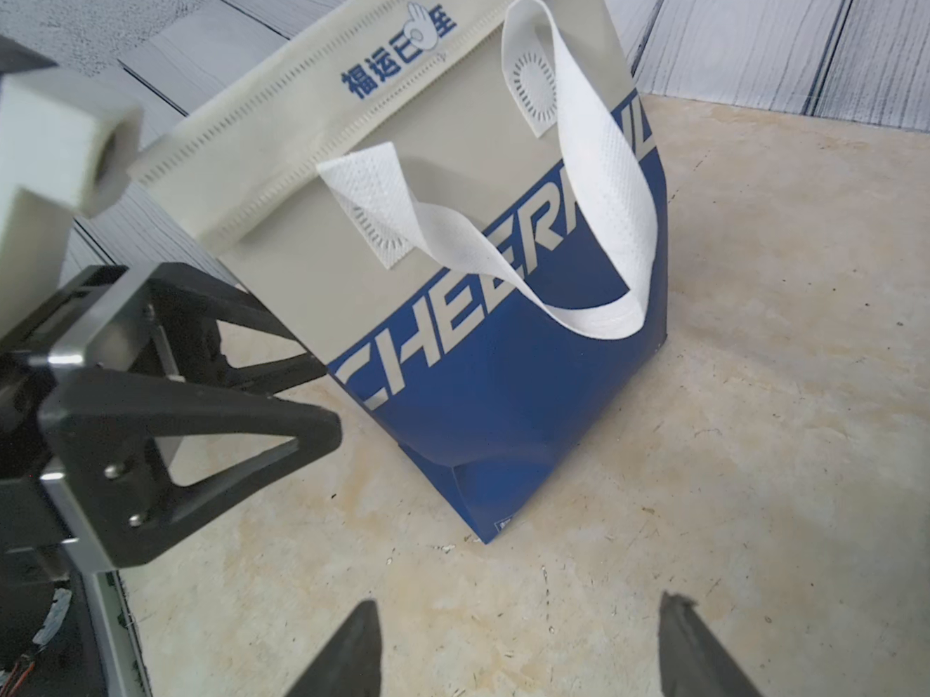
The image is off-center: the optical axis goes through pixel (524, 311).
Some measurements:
[request] State the position of the white handle relative to the fingertips of the gripper as x, y, z values in centimetres, with the camera axes being x right, y down, z forward.
[reply] (-4.6, -8.9, 7.4)
